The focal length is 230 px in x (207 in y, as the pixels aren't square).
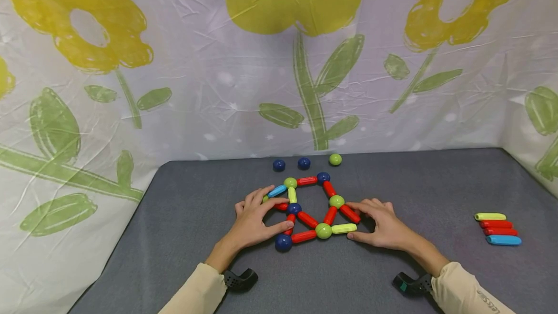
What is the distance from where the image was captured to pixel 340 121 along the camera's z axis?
588 millimetres

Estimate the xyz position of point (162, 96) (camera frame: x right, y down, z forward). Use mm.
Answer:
(-261, -150, 542)

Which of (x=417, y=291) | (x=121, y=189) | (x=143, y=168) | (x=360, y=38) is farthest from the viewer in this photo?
(x=143, y=168)

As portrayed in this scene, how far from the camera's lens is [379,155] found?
661 millimetres

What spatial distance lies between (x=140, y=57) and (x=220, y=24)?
17.9 cm

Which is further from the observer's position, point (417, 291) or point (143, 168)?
point (143, 168)

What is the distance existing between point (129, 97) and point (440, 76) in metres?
0.678

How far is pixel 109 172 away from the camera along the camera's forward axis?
1.755 ft

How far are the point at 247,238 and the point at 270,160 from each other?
0.294 meters

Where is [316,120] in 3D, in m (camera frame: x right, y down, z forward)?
(0.097, -0.104, 0.594)

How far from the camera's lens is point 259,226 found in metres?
0.462

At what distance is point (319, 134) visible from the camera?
0.632 m

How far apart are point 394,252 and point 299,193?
25.4 centimetres

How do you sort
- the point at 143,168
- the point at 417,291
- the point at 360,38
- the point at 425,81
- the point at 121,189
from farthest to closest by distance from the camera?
the point at 143,168 > the point at 121,189 > the point at 425,81 > the point at 360,38 > the point at 417,291

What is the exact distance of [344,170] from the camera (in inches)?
24.68

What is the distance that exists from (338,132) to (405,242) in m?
0.336

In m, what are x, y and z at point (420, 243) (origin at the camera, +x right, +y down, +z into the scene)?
(0.251, 0.170, 0.391)

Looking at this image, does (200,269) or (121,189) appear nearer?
(200,269)

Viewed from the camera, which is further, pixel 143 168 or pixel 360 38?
pixel 143 168

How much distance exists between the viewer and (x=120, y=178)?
1.874ft

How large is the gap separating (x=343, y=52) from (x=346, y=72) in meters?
0.048

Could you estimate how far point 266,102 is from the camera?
52.6cm

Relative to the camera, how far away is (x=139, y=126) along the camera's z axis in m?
0.592
